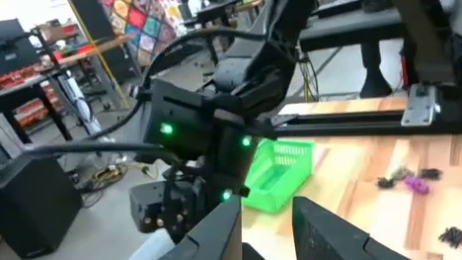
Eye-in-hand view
Is the black spider at pixel <451, 236> right of the gripper or left of it? Format: JSON
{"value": "right"}
From the camera, how far is the black spider at pixel <451, 236>? I need it in centimetres. Format: JSON
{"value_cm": 38.7}
Looking at the wrist camera feed, what's the up/down separation between the black spider at pixel <451, 236> and the gripper's pointing line? I need it in centimetres. Format: JSON Use signs: + is down.
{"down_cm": 17.2}
